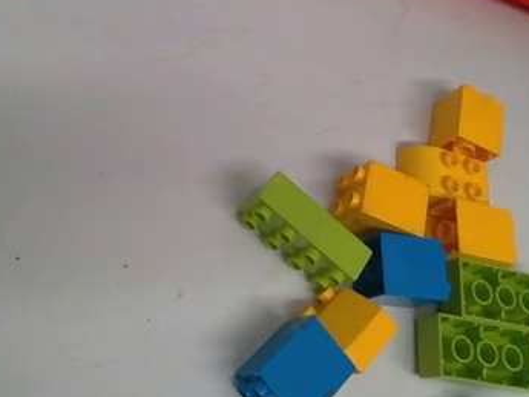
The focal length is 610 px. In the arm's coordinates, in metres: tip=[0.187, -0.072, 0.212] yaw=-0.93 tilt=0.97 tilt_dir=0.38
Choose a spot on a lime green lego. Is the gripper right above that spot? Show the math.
Lime green lego: at (289, 221)
Going straight down, the gripper lands at: (79, 385)
Gap right in the image ≈ 0.090 m
Gap up in the image ≈ 0.074 m
Image right, in the arm's axes = (cos(yaw), sin(yaw)) = (cos(-0.93), sin(-0.93)) = (0.598, -0.802)
Image up, in the arm's axes = (-sin(yaw), cos(yaw)) = (0.802, 0.598)
Move = gap right · image right + gap up · image up = 0.090 · (0.598, -0.802) + 0.074 · (0.802, 0.598) = (0.113, -0.028) m
Target = tip + move = (0.187, -0.072) + (0.113, -0.028) = (0.300, -0.100) m
Length of the move = √(0.113² + (-0.028)²) = 0.116 m
Lined up (within 0.02 m)? 0.116 ≥ 0.02, so no
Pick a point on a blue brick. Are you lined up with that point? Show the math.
Blue brick: at (296, 371)
Going straight down, the gripper lands at: (79, 385)
Gap right in the image ≈ 0.090 m
Gap up in the image ≈ 0.005 m
Image right, in the arm's axes = (cos(yaw), sin(yaw)) = (cos(-0.93), sin(-0.93)) = (0.598, -0.802)
Image up, in the arm's axes = (-sin(yaw), cos(yaw)) = (0.802, 0.598)
Move = gap right · image right + gap up · image up = 0.090 · (0.598, -0.802) + 0.005 · (0.802, 0.598) = (0.058, -0.069) m
Target = tip + move = (0.187, -0.072) + (0.058, -0.069) = (0.245, -0.141) m
Length of the move = √(0.058² + (-0.069)²) = 0.090 m
Lined up (within 0.02 m)? 0.090 ≥ 0.02, so no
